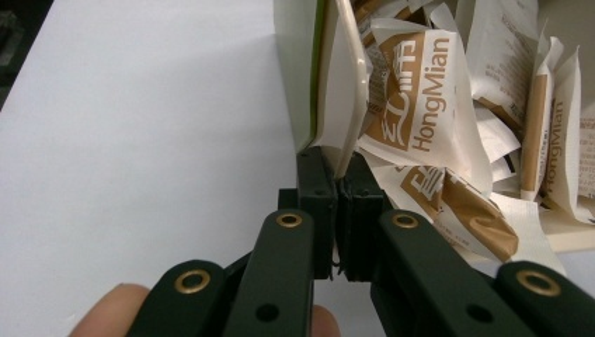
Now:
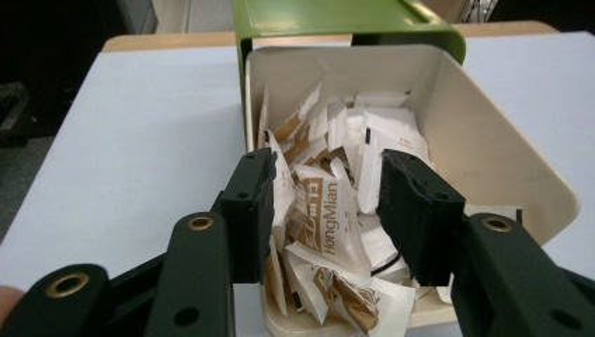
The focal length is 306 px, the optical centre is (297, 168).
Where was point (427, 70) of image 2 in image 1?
out of view
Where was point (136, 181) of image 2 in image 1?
[133, 147]
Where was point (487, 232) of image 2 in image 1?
on the gripper
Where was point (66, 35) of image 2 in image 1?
out of view
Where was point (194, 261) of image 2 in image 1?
on the gripper
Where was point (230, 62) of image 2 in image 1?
out of view
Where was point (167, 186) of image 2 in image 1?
[178, 154]
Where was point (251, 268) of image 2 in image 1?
on the gripper
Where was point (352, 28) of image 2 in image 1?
out of view
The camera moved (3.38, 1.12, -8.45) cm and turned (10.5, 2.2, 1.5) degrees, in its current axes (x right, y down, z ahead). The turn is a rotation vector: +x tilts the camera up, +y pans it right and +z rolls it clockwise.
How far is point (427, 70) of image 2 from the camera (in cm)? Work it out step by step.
Same point in image 1: out of view, so can't triangulate
Depth ~ 20.7 cm
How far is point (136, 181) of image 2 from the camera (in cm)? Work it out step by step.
Same point in image 1: (133, 147)
Lens distortion: small
Corrected for the turn = (133, 147) rotated by (-10.5, -2.2, -1.5) degrees = (117, 208)
Shift in y = 208 - 181 = 27 px
Pixels from centre = 208 - 168 = 40 px
Depth = (focal length * move down - pixels from centre * move ahead) / shift = (306 * 1.12 - 40 * (-8.45)) / 27 = (342.72 - (-338)) / 27 = 680.72 / 27 = 25.2 cm
